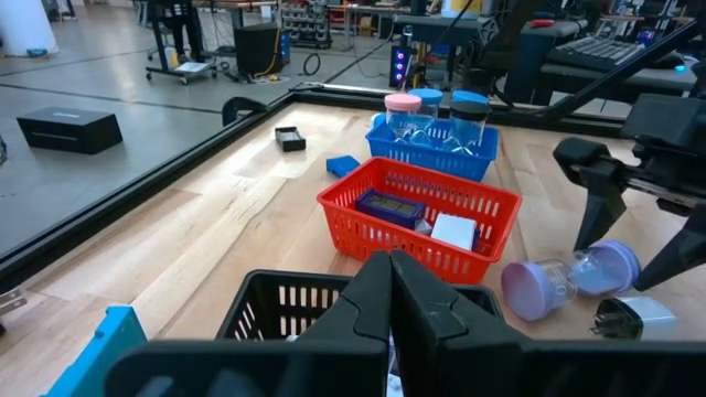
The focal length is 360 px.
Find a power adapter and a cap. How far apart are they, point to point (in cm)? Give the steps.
Power adapter: at (631, 318), depth ≈ 24.3 cm
Cap: at (403, 103), depth ≈ 41.1 cm
Offset across the image ≈ 23.6 cm
Depth offset = 41.1 - 24.3 = 16.8 cm
Straight-line distance = √(offset across the image² + depth offset²) = √(23.6² + 16.8²) = 29.0 cm
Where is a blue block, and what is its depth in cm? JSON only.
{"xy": [118, 335], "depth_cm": 21.3}
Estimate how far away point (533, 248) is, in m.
0.349
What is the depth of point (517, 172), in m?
0.495
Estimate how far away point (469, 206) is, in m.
0.345
